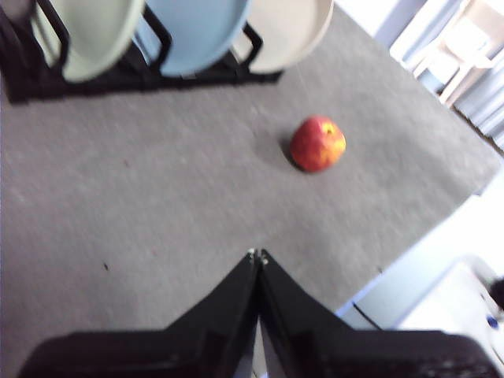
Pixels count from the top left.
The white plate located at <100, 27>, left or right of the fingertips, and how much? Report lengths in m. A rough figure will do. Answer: left 0.17
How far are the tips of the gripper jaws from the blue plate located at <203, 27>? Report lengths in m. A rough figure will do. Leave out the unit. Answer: 0.40
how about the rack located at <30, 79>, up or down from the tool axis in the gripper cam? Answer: up
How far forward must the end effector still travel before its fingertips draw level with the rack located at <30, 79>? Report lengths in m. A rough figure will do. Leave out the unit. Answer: 0.28
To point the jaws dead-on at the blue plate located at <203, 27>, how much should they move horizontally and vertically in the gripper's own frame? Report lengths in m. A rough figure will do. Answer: left 0.07, up 0.10
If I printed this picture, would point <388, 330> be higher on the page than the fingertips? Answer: no
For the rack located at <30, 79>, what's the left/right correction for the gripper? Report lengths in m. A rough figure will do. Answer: left 0.24
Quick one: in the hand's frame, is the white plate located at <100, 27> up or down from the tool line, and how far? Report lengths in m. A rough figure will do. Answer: up 0.10
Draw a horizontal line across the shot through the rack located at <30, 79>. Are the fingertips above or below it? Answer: below
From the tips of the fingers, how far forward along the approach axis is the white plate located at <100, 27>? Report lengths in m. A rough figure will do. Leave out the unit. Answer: 0.31
